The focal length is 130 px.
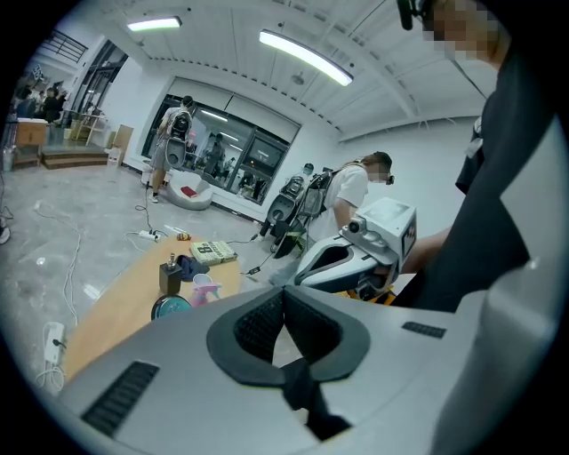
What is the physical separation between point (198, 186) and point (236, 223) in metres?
1.129

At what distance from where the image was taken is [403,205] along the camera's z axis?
0.510 feet

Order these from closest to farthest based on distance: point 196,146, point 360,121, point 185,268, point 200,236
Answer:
point 185,268, point 200,236, point 360,121, point 196,146

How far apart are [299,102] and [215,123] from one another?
2025 millimetres

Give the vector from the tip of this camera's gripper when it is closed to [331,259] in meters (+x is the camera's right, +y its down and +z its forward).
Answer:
(0.066, 0.002, 0.091)

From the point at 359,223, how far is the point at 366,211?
30mm

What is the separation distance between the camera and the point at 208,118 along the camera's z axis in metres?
2.484

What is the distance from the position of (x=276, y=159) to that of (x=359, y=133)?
194.4 cm

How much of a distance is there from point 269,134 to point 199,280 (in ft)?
11.076

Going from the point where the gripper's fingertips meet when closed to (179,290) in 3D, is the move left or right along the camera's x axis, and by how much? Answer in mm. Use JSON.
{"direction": "left", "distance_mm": 418}

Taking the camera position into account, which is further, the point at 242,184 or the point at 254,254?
the point at 242,184

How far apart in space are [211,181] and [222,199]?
64.5 cm

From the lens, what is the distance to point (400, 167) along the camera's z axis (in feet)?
4.717

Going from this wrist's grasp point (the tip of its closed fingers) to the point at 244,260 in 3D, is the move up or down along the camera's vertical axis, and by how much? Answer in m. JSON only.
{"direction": "down", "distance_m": 0.395}

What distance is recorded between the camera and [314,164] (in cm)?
306.5

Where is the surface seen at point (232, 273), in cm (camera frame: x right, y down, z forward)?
(-29.0, 27.4, 70.5)

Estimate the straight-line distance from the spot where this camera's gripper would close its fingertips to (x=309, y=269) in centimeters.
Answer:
6.6

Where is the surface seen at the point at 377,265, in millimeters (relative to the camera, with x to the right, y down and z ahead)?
(123, 53, 152)

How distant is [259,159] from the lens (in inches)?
120.40

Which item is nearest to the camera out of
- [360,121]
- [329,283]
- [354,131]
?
[329,283]

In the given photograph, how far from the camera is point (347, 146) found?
2.658 metres

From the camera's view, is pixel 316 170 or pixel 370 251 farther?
pixel 316 170

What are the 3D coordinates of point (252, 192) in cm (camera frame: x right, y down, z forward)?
(-80.4, -81.8, 328.3)

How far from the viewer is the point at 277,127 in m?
2.781

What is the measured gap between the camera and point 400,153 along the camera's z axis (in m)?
1.447

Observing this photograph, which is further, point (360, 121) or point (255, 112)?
point (255, 112)

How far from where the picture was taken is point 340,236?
21.7 centimetres
